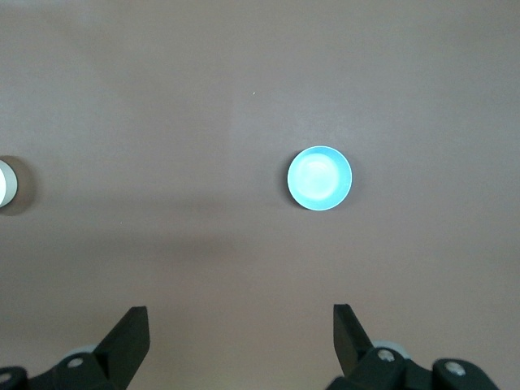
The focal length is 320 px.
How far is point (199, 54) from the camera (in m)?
0.60
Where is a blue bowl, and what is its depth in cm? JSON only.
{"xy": [320, 172], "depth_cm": 62.4}
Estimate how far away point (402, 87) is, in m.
0.61
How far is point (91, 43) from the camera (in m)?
0.59
